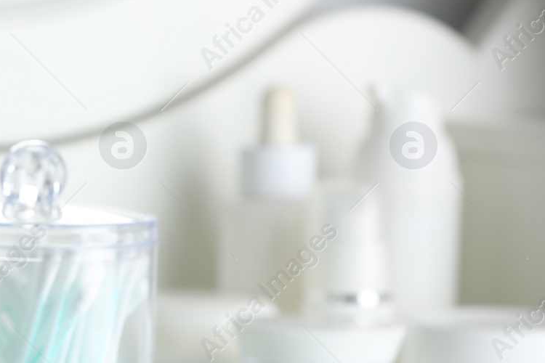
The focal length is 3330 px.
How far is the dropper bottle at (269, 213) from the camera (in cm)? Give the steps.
Edges: (283, 89), (259, 297)
True size: about 6.6 cm
Size in pixels = sqrt((283 - 259)^2 + (297 - 89)^2) = 209 px
Distance from the camera = focal length * true size / size in pixels = 3330 * 6.6 / 209 = 105.2 cm
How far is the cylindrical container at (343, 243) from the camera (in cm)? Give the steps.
Edges: (357, 181), (348, 321)
True size: about 4.2 cm
Size in pixels = sqrt((357 - 348)^2 + (321 - 181)^2) = 140 px
Distance from the camera = focal length * true size / size in pixels = 3330 * 4.2 / 140 = 99.9 cm
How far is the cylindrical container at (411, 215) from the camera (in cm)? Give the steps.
Edges: (386, 86), (442, 307)
True size: about 7.1 cm
Size in pixels = sqrt((442 - 386)^2 + (307 - 86)^2) = 228 px
Distance from the camera = focal length * true size / size in pixels = 3330 * 7.1 / 228 = 103.7 cm
